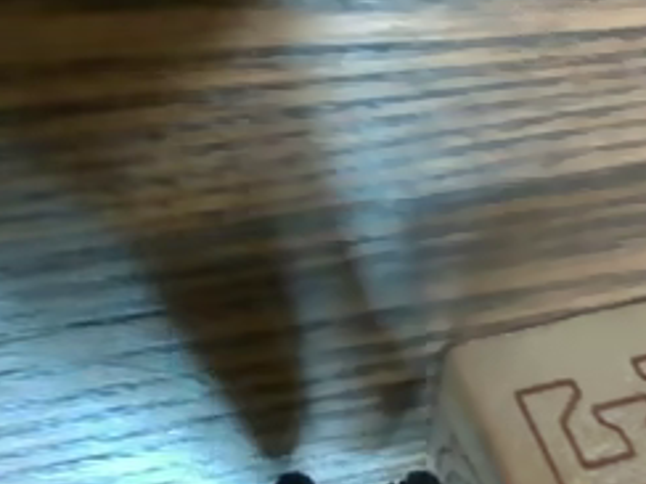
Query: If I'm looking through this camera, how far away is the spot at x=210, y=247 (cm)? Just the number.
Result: 7.3
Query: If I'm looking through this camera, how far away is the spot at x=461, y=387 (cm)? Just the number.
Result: 8.8
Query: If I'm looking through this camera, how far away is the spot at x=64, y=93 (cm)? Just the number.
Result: 6.0
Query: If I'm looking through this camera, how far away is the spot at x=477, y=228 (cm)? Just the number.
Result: 8.0
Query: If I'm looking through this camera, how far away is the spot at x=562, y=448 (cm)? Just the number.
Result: 8.2
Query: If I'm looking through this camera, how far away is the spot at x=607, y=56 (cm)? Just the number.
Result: 6.9
